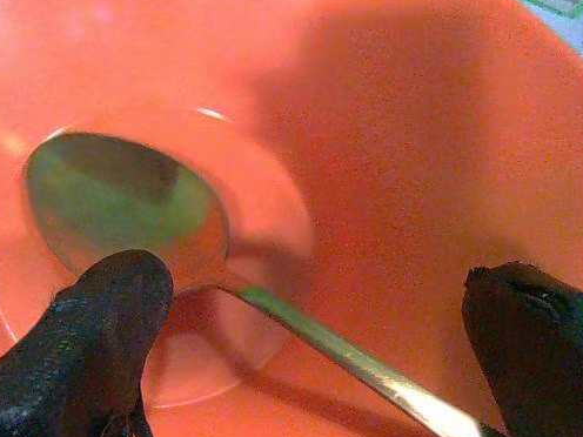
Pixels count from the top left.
Is the spot at pixel (114, 273) nearer the camera than the spot at pixel (182, 133) is?
Yes
distance from camera to the spoon near (132, 202) in meters? Reply in plain English.
The spoon near (132, 202) sits about 0.138 m away.
Which one is more distant from the lens: the spot at pixel (159, 196) or the spot at pixel (558, 350)? Reply in plain English.
The more distant is the spot at pixel (159, 196).
Work out which of the spot at pixel (289, 273) and the spot at pixel (524, 152) is closer to the camera. Reply in plain English.
The spot at pixel (524, 152) is closer.
From where this photo was taken, how far away is the spot at pixel (569, 183) in meters? Reply in plain English.
Roughly 0.114 m.
What is the Euclidean distance between the spot at pixel (159, 196) and the spoon near (132, 202) in meters? Reply in plain English.
0.008 m or so.
